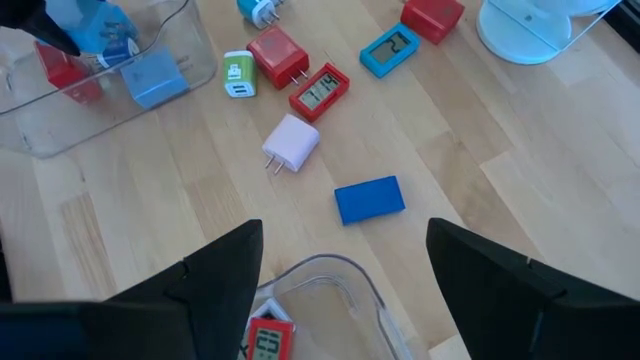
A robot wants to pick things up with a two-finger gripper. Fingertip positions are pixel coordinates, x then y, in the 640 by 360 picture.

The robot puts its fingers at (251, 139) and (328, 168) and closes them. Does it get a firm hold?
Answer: Yes

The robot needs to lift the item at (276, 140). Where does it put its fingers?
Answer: [[265, 135], [314, 166]]

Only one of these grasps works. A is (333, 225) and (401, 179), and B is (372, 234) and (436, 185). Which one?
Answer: A

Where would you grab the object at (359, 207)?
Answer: [[360, 175], [376, 229]]

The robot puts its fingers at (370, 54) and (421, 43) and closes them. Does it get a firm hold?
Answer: No

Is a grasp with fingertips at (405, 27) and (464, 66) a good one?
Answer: No

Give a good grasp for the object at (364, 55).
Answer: [[371, 37], [407, 70]]

